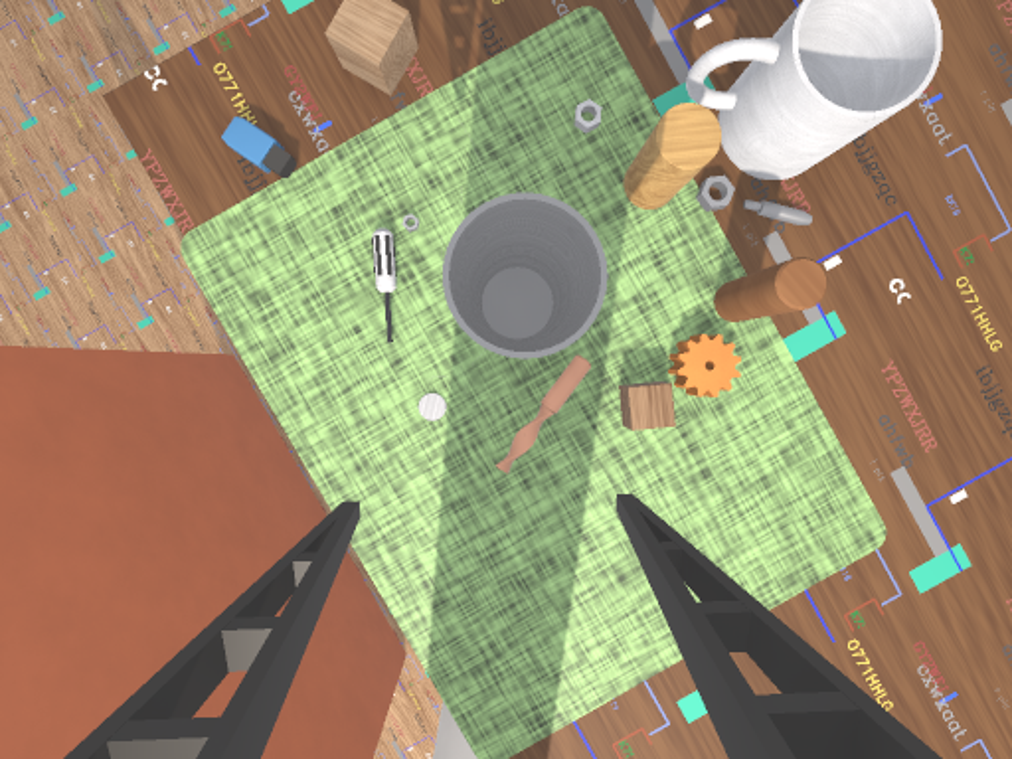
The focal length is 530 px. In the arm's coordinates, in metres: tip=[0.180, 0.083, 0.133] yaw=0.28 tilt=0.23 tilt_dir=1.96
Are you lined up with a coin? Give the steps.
Coin: at (431, 406)
Spot straight below the gripper: (495, 421)
Error right in the picture ≈ -0.042 m
Error up in the picture ≈ 0.012 m
Picture right, in the arm's axes = (cos(yaw), sin(yaw)) = (cos(0.28), sin(0.28)) = (0.961, 0.276)
Picture up, in the arm's axes = (-sin(yaw), cos(yaw)) = (-0.276, 0.961)
Move = error right × picture right + error up × picture up = -0.042 × (0.961, 0.276) + 0.012 × (-0.276, 0.961) = (-0.044, 0.000) m
New position = tip + move = (0.180, 0.083) + (-0.044, 0.000) = (0.136, 0.083) m
Distance to move = √((-0.044)² + 0.000²) = 0.044 m
Lined up (within 0.02 m)? 0.044 ≥ 0.02, so no
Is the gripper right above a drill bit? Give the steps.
Drill bit: at (546, 410)
Spot straight below the gripper: (495, 421)
Error right in the picture ≈ 0.034 m
Error up in the picture ≈ 0.008 m
Picture right, in the arm's axes = (cos(yaw), sin(yaw)) = (cos(0.28), sin(0.28)) = (0.961, 0.276)
Picture up, in the arm's axes = (-sin(yaw), cos(yaw)) = (-0.276, 0.961)
Move = error right × picture right + error up × picture up = 0.034 × (0.961, 0.276) + 0.008 × (-0.276, 0.961) = (0.030, 0.017) m
New position = tip + move = (0.180, 0.083) + (0.030, 0.017) = (0.210, 0.100) m
Distance to move = √(0.030² + 0.017²) = 0.034 m
Lined up (within 0.02 m)? 0.034 ≥ 0.02, so no
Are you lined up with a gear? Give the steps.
Gear: at (704, 364)
Spot straight below the gripper: (495, 421)
Error right in the picture ≈ 0.134 m
Error up in the picture ≈ 0.036 m
Picture right, in the arm's axes = (cos(yaw), sin(yaw)) = (cos(0.28), sin(0.28)) = (0.961, 0.276)
Picture up, in the arm's axes = (-sin(yaw), cos(yaw)) = (-0.276, 0.961)
Move = error right × picture right + error up × picture up = 0.134 × (0.961, 0.276) + 0.036 × (-0.276, 0.961) = (0.119, 0.072) m
New position = tip + move = (0.180, 0.083) + (0.119, 0.072) = (0.299, 0.155) m
Distance to move = √(0.119² + 0.072²) = 0.139 m
Lined up (within 0.02 m)? 0.139 ≥ 0.02, so no
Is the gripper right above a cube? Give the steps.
Cube: at (647, 406)
Spot straight below the gripper: (495, 421)
Error right in the picture ≈ 0.096 m
Error up in the picture ≈ 0.011 m
Picture right, in the arm's axes = (cos(yaw), sin(yaw)) = (cos(0.28), sin(0.28)) = (0.961, 0.276)
Picture up, in the arm's axes = (-sin(yaw), cos(yaw)) = (-0.276, 0.961)
Move = error right × picture right + error up × picture up = 0.096 × (0.961, 0.276) + 0.011 × (-0.276, 0.961) = (0.089, 0.037) m
New position = tip + move = (0.180, 0.083) + (0.089, 0.037) = (0.269, 0.120) m
Distance to move = √(0.089² + 0.037²) = 0.096 m
Lined up (within 0.02 m)? 0.096 ≥ 0.02, so no
